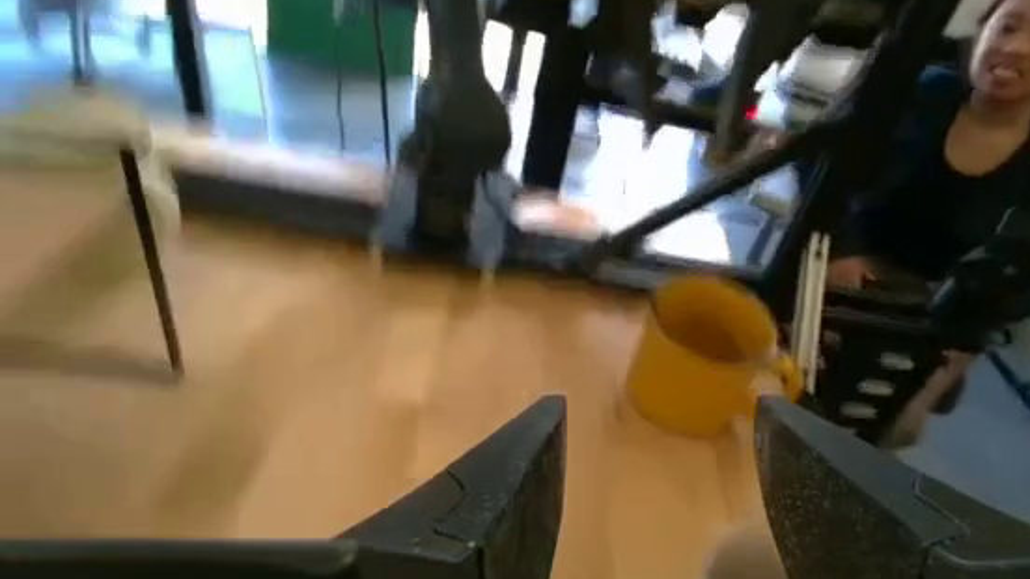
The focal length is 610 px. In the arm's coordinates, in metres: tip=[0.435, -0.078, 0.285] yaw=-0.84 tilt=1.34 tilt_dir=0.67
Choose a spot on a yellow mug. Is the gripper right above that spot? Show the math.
Yellow mug: at (711, 335)
Spot straight below the gripper: below the picture
Error right in the picture ≈ 0.146 m
Error up in the picture ≈ 0.354 m
Picture right, in the arm's axes = (cos(yaw), sin(yaw)) = (cos(-0.84), sin(-0.84)) = (0.667, -0.745)
Picture up, in the arm's axes = (-sin(yaw), cos(yaw)) = (0.745, 0.667)
Move = error right × picture right + error up × picture up = 0.146 × (0.667, -0.745) + 0.354 × (0.745, 0.667) = (0.361, 0.127) m
New position = tip + move = (0.435, -0.078) + (0.361, 0.127) = (0.796, 0.049) m
Length of the move = √(0.361² + 0.127²) = 0.383 m
Lined up (within 0.02 m)? 0.383 ≥ 0.02, so no
